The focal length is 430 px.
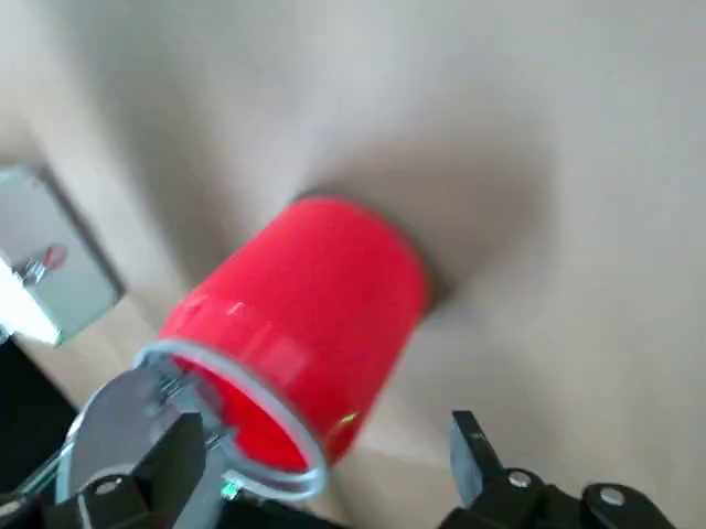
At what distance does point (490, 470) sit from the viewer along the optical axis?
4.11 inches

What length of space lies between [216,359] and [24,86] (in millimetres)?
534

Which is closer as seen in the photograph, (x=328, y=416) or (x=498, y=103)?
(x=328, y=416)

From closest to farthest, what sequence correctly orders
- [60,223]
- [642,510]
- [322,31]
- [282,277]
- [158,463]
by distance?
[642,510]
[158,463]
[282,277]
[322,31]
[60,223]

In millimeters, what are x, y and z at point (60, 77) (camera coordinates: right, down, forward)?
(-347, -223, 500)

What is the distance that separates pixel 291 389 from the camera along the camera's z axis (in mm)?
247

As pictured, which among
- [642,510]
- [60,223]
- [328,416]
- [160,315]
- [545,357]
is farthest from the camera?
[160,315]

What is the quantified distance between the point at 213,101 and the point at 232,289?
23.7cm

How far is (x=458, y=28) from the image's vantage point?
0.952 feet

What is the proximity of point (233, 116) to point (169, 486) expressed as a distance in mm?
375

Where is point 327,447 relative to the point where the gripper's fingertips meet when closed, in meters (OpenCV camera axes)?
(-0.008, 0.058, 0.108)

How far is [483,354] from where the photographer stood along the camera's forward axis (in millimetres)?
452

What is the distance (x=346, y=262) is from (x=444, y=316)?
17.4 cm

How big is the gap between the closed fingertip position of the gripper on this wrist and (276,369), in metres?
0.098

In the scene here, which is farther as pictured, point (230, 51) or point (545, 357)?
point (545, 357)

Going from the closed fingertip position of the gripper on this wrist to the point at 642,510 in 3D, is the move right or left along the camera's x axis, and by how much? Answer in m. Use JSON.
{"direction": "right", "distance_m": 0.067}

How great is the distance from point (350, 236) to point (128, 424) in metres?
0.200

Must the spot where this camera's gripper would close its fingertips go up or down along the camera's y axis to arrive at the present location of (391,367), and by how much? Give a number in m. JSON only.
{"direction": "down", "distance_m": 0.025}

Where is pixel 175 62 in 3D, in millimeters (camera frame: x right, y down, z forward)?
(-174, -199, 413)

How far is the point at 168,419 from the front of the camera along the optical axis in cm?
30.2

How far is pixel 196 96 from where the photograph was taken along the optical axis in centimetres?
42.5

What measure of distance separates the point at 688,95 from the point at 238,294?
30.1 centimetres

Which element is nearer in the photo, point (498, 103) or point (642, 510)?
point (642, 510)

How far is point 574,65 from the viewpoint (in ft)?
0.897

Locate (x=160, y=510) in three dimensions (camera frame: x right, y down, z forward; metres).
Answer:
(-0.051, 0.064, 0.110)

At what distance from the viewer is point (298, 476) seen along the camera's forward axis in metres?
0.309

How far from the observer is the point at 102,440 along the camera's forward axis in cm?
26.1
